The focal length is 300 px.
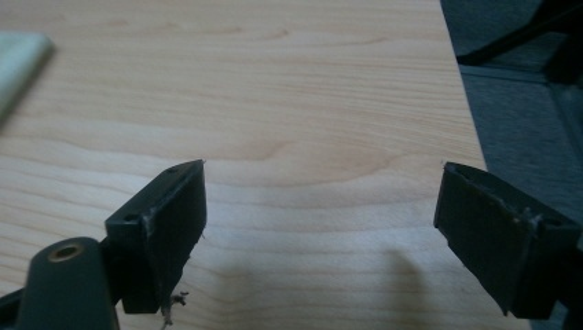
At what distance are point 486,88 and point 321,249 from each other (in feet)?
4.128

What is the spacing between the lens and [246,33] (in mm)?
206

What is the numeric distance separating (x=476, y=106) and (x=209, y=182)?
116.5cm

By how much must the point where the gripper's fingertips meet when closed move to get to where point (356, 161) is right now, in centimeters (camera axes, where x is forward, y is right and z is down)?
(3.1, 2.3, -0.8)

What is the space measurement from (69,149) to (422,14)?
0.248 metres

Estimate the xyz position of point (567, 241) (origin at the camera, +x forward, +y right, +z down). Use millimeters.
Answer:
(60, 56, 16)

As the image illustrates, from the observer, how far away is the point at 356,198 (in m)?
0.132

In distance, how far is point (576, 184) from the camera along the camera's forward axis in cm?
86.5

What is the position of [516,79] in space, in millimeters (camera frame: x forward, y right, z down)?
(1134, 862, -328)

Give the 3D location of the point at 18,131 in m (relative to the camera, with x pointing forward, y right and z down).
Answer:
(0.153, -0.140, -0.017)

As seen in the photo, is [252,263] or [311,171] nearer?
[252,263]

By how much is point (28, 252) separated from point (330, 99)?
153 mm

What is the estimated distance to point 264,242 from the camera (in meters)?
0.119

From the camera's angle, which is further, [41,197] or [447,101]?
[447,101]

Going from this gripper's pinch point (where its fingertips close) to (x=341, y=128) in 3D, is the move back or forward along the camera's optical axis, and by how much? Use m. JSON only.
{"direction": "forward", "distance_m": 0.044}

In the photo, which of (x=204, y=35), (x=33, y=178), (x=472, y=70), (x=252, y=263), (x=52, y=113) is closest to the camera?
(x=252, y=263)

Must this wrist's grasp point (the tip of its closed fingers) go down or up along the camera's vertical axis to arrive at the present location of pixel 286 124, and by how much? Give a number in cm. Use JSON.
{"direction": "up", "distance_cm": 2.8}

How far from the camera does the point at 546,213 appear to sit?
64mm

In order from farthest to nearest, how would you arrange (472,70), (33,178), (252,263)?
(472,70)
(33,178)
(252,263)

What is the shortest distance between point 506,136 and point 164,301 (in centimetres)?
116.7

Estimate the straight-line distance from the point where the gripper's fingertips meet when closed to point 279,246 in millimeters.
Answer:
30

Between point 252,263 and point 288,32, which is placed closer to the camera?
point 252,263

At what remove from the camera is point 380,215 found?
0.417 feet

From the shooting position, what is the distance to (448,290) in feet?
0.359

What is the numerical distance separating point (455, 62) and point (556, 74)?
1.320m

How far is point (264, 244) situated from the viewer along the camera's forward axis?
0.119 metres

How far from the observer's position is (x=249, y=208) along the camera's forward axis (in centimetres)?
12.8
